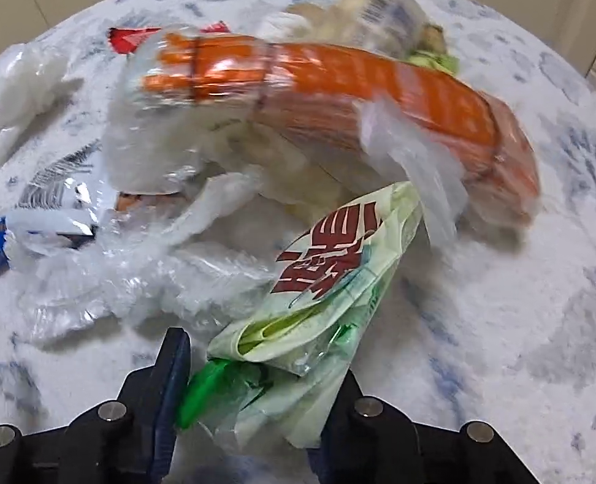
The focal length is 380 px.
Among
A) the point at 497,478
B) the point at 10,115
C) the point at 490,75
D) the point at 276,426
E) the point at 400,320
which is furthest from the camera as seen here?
the point at 490,75

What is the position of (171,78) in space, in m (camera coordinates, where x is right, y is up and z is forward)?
(-0.032, 0.044, 0.089)

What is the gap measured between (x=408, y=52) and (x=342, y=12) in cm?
3.3

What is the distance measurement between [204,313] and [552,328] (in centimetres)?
13.2

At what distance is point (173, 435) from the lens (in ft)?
0.252

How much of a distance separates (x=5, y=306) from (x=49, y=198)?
0.056 metres

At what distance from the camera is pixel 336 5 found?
141 millimetres

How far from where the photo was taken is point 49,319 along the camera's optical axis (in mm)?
120

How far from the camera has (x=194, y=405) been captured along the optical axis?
8.6 centimetres

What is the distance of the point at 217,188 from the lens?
10.5cm

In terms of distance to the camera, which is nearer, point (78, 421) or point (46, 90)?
point (78, 421)

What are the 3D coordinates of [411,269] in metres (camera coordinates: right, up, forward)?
(0.042, -0.010, 0.137)

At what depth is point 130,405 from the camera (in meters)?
0.074

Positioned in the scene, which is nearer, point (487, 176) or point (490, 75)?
point (487, 176)

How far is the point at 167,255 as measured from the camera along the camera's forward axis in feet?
0.346

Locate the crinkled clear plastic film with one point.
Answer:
(145, 280)

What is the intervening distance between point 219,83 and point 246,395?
7.9cm

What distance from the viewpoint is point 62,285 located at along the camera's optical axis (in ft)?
0.389
